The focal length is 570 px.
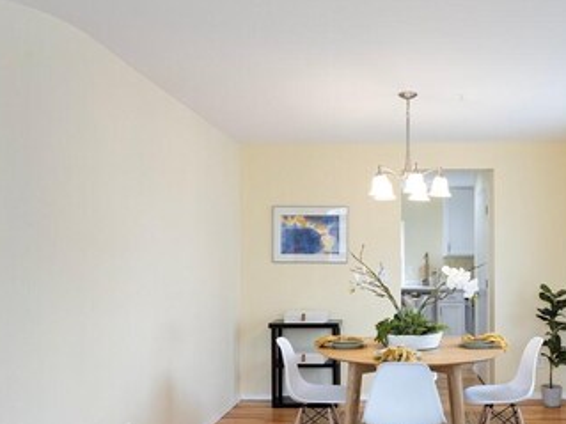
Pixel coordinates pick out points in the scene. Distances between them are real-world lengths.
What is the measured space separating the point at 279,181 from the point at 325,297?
1124 millimetres

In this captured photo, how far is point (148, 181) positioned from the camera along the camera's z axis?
11.7ft

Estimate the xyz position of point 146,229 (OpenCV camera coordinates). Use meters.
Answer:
(-0.76, 0.12, 3.52)

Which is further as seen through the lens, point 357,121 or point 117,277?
point 357,121

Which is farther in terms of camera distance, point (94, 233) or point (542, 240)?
point (542, 240)

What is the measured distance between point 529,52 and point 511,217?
2.44 m

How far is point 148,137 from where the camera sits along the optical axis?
3.61 metres

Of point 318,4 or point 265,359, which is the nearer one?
point 318,4

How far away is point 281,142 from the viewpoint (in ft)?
17.3

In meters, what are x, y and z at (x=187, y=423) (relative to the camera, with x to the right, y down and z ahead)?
(-0.64, 1.45, 3.99)

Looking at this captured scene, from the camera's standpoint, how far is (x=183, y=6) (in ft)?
8.46

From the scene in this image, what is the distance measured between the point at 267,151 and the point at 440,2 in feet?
10.5

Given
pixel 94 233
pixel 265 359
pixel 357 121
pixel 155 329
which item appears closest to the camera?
pixel 94 233

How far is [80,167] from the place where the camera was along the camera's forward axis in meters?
2.94

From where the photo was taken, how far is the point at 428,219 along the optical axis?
7.67 m

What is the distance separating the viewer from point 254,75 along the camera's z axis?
341cm

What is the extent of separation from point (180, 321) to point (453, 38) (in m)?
2.47

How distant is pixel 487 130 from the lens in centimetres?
447

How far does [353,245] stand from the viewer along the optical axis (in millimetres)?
5180

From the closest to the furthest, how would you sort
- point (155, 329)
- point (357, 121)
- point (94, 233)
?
point (94, 233), point (155, 329), point (357, 121)

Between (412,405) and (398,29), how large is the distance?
1.76 m

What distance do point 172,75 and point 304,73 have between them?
0.75 metres

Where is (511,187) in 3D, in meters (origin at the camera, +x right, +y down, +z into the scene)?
(2.05, -0.23, 4.93)
